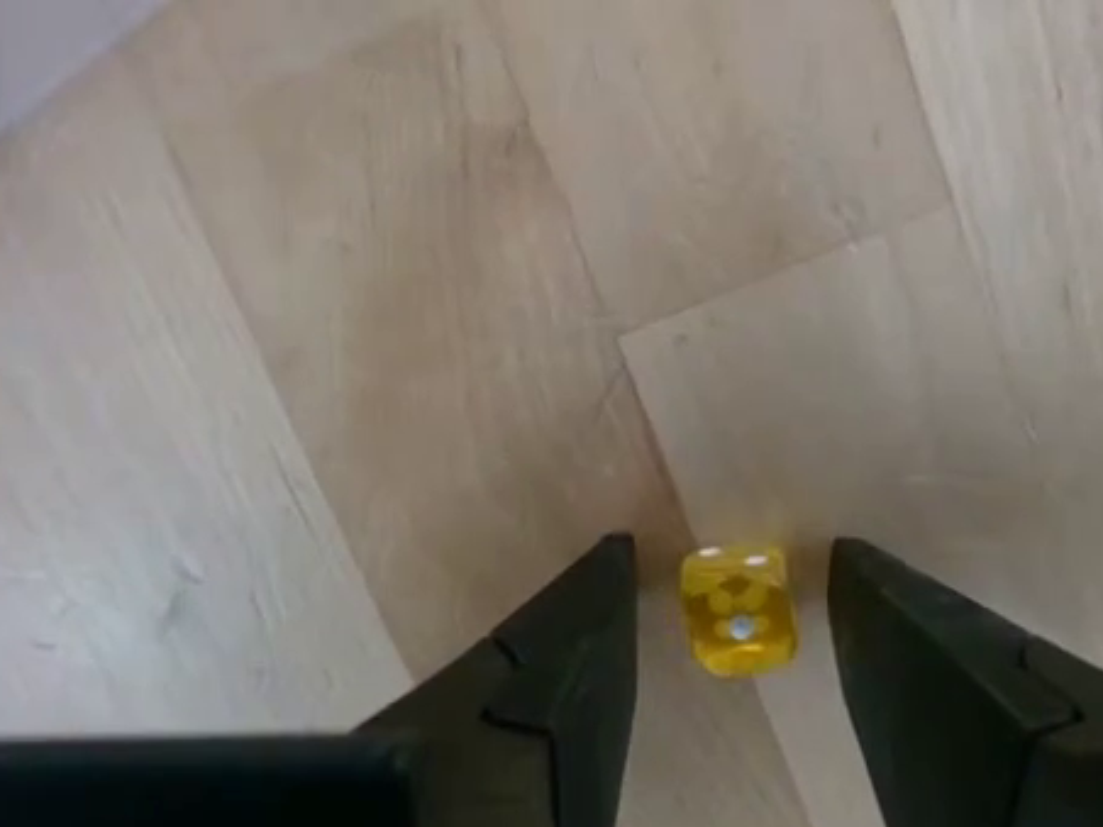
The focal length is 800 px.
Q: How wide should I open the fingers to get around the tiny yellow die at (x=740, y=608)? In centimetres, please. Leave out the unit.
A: 1.4
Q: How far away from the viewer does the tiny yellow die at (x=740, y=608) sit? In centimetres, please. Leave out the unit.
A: 10.0
